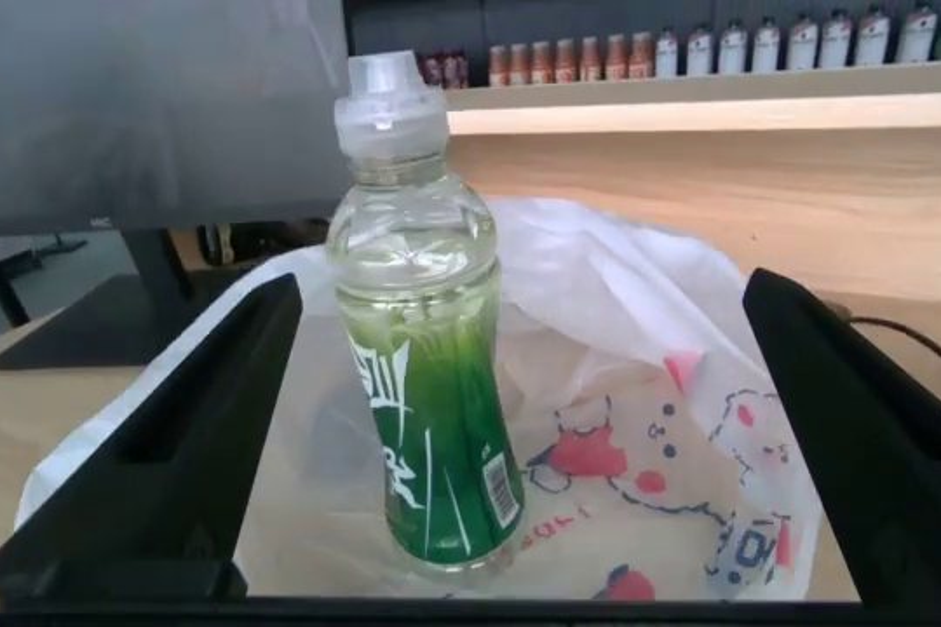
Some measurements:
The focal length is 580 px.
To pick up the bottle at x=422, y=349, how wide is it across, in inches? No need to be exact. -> 2
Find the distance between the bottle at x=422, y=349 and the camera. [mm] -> 219
